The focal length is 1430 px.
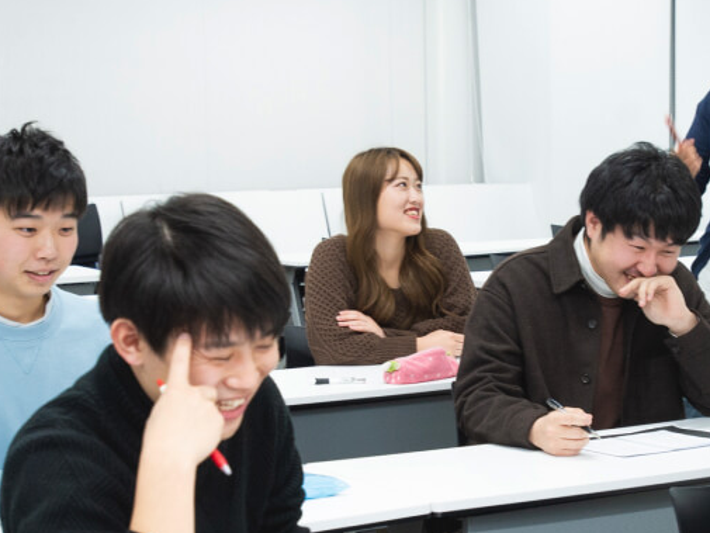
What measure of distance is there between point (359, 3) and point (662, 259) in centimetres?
726

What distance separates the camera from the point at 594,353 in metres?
2.62

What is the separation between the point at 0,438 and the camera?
2121mm

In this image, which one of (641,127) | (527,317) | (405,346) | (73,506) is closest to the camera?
(73,506)

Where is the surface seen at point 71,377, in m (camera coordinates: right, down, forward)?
(-0.42, 0.16, 2.13)

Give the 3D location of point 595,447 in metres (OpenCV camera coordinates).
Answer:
(0.41, 0.31, 2.44)

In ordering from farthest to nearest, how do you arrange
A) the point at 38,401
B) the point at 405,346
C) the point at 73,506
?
the point at 405,346
the point at 38,401
the point at 73,506

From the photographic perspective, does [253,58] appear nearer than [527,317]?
No

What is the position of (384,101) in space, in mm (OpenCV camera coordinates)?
(203, -1108, 9633)

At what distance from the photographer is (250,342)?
4.21ft

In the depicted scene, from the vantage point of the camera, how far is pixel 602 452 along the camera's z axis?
2.40 metres

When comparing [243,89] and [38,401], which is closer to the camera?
[38,401]

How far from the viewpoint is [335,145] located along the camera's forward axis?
9.54 meters

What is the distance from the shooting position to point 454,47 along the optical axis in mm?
9614

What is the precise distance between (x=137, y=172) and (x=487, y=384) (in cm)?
667

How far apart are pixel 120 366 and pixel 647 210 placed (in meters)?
1.30

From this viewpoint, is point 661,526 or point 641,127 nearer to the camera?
point 661,526

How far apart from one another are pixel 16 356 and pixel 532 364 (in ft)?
3.10

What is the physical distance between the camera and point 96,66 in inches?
348

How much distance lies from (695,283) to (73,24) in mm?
6672

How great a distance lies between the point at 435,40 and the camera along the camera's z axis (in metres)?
9.68

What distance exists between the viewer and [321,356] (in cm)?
377

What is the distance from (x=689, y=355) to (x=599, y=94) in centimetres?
605
